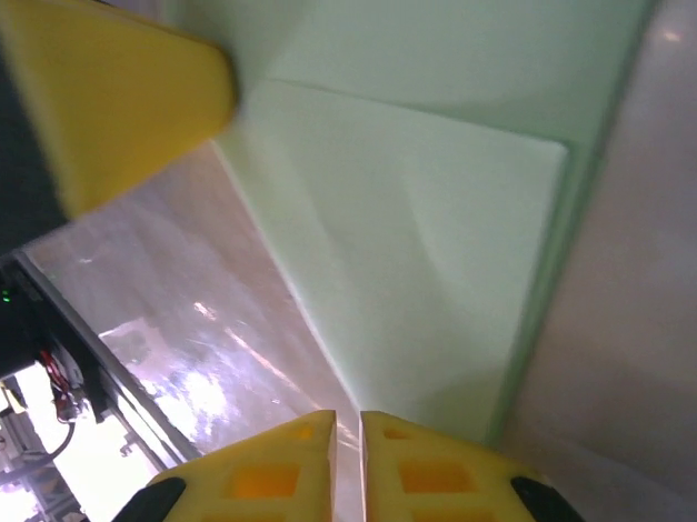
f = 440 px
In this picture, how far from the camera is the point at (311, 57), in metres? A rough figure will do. 0.08 meters
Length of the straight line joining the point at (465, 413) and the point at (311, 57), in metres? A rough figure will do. 0.07 meters
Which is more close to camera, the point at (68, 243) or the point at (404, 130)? The point at (404, 130)
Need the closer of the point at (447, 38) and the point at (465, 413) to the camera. The point at (447, 38)
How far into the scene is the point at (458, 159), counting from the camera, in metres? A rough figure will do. 0.07 meters
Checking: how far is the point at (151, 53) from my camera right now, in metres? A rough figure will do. 0.07 meters
